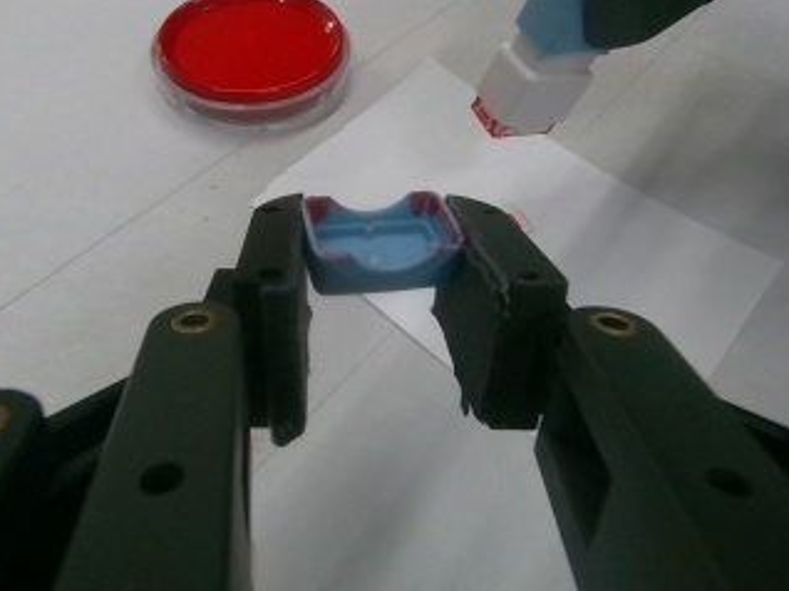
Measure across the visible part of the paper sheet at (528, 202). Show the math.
Real size ≈ 15.5 cm
Endpoints: (344, 131), (760, 293)
Size in the image = √((760 - 344)² + (293 - 131)²) = 446 px
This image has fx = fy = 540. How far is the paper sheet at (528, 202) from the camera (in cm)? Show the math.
Distance = focal length × real size / size in the image = 540 × 15.5 / 446 = 18.8 cm
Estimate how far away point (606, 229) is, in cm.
18.8
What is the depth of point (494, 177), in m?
0.199
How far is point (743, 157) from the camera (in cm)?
21.1
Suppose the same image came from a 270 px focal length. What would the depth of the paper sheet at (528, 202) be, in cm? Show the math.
Distance = focal length × real size / size in the image = 270 × 15.5 / 446 = 9.4 cm
